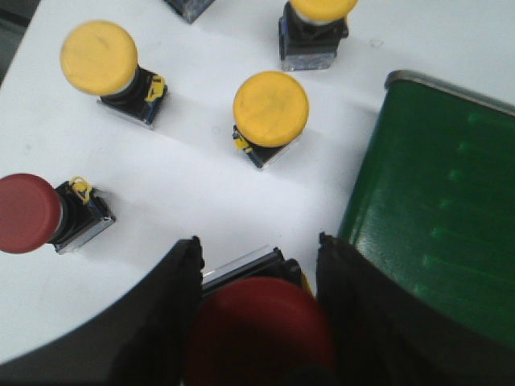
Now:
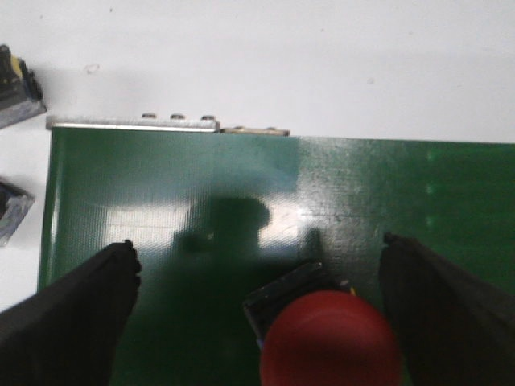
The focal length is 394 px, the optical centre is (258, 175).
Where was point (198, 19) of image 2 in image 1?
[480, 28]
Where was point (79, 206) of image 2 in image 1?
[406, 153]
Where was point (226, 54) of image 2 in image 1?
[498, 65]
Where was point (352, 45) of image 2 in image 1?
out of view
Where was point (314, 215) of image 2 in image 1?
out of view
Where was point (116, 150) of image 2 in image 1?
[451, 116]
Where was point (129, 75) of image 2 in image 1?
[407, 58]
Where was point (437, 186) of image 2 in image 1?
out of view
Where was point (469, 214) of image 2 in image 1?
out of view
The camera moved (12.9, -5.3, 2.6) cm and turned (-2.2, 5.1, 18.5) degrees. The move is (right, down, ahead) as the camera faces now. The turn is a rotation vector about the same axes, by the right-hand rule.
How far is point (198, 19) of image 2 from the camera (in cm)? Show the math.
Match in image 1: (480, 28)
Lens distortion: small
Corrected for the turn = (480, 28) rotated by (2.2, -5.1, -18.5) degrees = (382, -40)
Parallax in x = 382 − 198 = 184 px
Pixels from centre = 382 − 258 = 124 px
Depth = (focal length × move right − pixels from centre × move ahead) / parallax = (394 × 12.9 − 124 × 2.6) / 184 = (5082.6 − 322.4) / 184 = 4760.2 / 184 = 25.9 cm
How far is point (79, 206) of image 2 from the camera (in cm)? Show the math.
Match in image 1: (406, 153)
Lens distortion: small
Corrected for the turn = (406, 153) rotated by (2.2, -5.1, -18.5) degrees = (352, 100)
Parallax in x = 352 − 79 = 273 px
Pixels from centre = 352 − 258 = 94 px
Depth = (focal length × move right − pixels from centre × move ahead) / parallax = (394 × 12.9 − 94 × 2.6) / 273 = (5082.6 − 244.4) / 273 = 4838.2 / 273 = 17.7 cm
